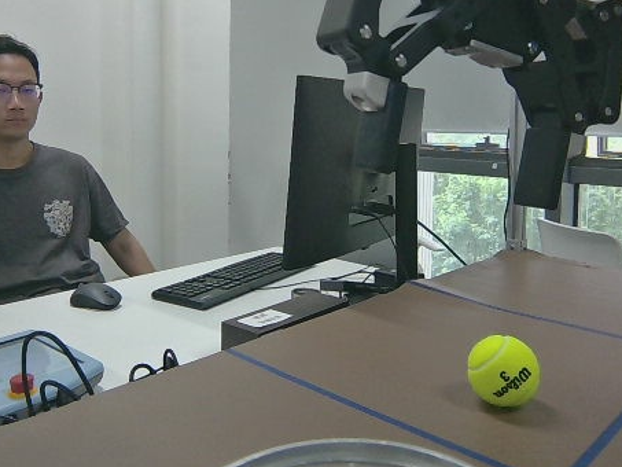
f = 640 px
For grasp planning: is the width of the ball less than 5 centimeters?
=> no
Please state whether the ball is down or up from the monitor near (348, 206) in the image frame.
=> down
How does the ball compare with the monitor in distance from the camera? Answer farther or closer.
=> closer
